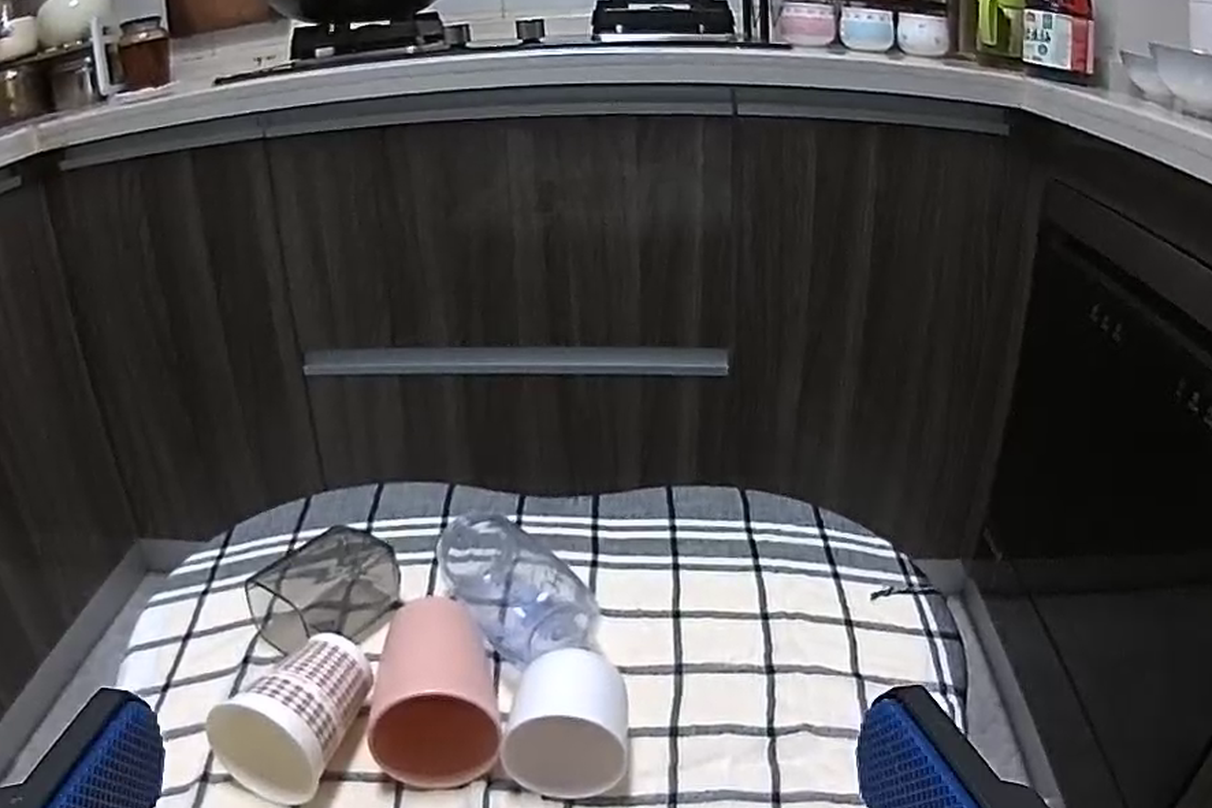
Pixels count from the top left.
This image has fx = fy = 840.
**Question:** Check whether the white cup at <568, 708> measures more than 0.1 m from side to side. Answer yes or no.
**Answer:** no

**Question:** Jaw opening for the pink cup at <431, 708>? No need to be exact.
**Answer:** 7 cm

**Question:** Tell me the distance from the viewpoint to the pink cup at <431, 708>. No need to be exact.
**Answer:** 46 cm

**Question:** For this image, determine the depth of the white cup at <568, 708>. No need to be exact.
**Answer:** 42 cm

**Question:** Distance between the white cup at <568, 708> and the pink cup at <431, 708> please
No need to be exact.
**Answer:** 8 cm

